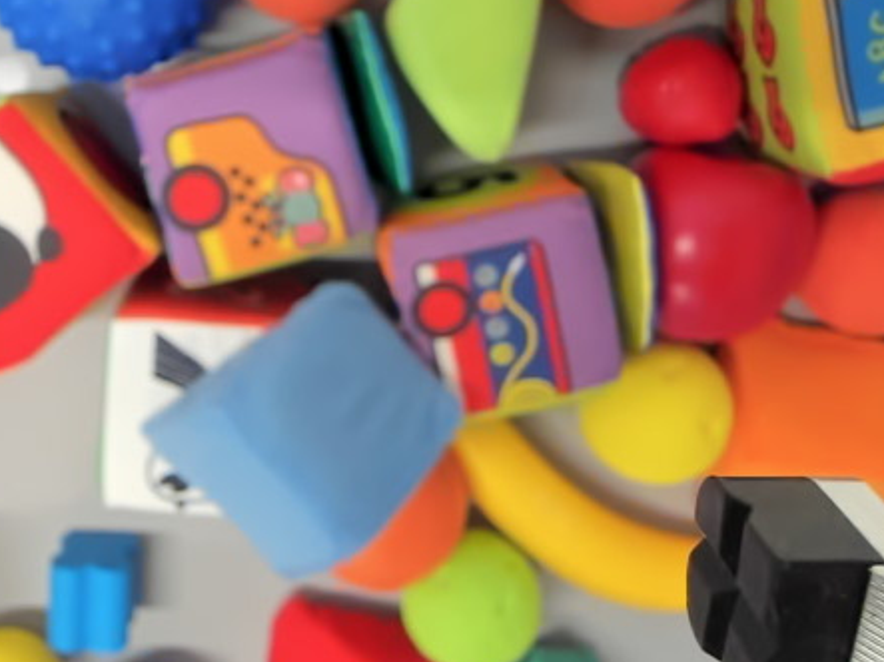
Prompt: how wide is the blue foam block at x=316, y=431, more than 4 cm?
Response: yes

